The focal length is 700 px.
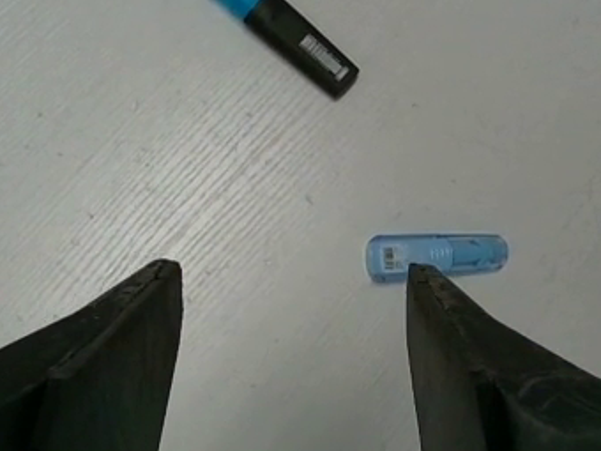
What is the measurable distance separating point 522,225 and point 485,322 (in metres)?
0.340

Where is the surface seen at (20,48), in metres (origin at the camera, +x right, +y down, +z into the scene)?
(-0.165, -0.104, 0.406)

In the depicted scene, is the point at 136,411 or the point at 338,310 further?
the point at 338,310

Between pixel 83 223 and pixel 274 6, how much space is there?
0.556 feet

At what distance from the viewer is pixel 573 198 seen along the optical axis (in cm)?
43.2

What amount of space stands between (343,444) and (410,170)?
16.5cm

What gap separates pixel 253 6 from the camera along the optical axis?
41.1cm

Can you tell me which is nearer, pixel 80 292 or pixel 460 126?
pixel 80 292

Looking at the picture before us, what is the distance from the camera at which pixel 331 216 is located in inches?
16.26

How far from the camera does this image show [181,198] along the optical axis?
0.405 meters

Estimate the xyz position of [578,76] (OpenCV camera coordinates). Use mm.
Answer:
(182, -97, 445)

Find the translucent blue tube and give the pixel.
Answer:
[437, 252]

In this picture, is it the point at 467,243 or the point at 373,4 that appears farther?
the point at 373,4

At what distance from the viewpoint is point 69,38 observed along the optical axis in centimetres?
41.1

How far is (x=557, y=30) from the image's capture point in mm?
448

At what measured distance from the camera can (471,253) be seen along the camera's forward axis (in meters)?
0.408

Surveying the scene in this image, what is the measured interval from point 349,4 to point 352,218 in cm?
13.7

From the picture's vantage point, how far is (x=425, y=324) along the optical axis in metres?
0.115

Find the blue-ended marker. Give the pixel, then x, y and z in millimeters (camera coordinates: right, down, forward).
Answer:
(281,32), at (-11, -115, 412)
